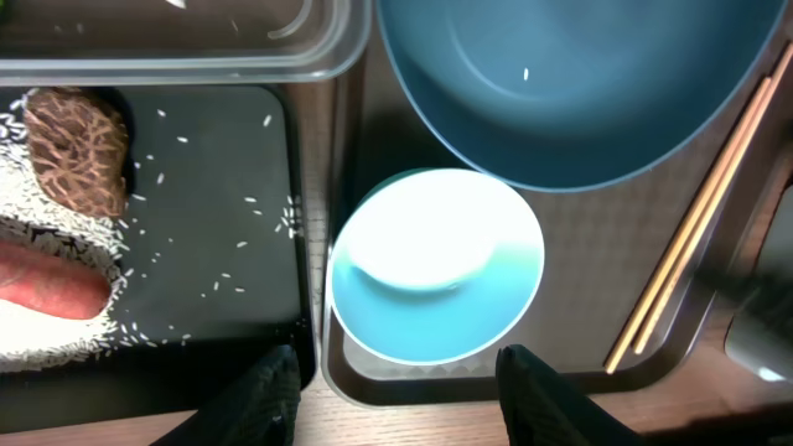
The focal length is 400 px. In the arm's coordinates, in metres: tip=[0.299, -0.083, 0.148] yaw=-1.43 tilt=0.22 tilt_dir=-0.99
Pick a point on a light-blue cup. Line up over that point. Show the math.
Light-blue cup: at (439, 253)
Going straight down, the gripper lands at: (353, 213)
Gap right in the picture ≈ 0.058 m
Gap up in the picture ≈ -0.047 m
Picture right, in the arm's axes = (cos(yaw), sin(yaw)) = (cos(-1.43), sin(-1.43)) = (0.140, -0.990)
Picture up, in the arm's axes = (-sin(yaw), cos(yaw)) = (0.990, 0.140)
Move = gap right × picture right + gap up × picture up = 0.058 × (0.140, -0.990) + (-0.047) × (0.990, 0.140) = (-0.038, -0.064) m
New position = tip + move = (0.299, -0.083) + (-0.038, -0.064) = (0.261, -0.147) m
Distance to move = √((-0.038)² + (-0.064)²) = 0.074 m
Lined up to begin with (within 0.02 m)? 0.074 ≥ 0.02, so no
